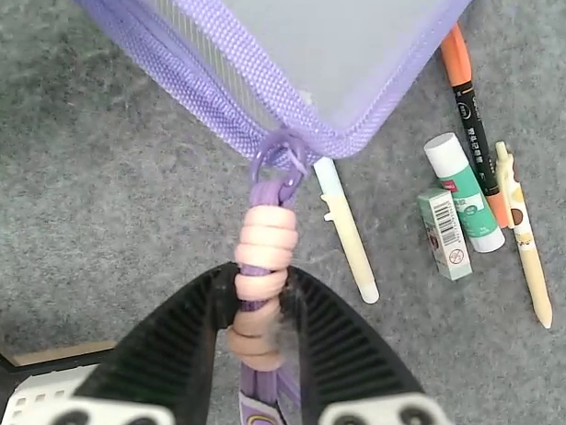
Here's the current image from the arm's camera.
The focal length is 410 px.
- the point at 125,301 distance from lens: 26.0 centimeters
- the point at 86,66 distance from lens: 22.9 centimeters
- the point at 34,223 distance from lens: 24.3 centimeters
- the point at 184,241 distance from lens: 25.7 centimeters
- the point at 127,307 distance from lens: 26.1 centimeters
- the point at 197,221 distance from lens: 25.6 centimeters
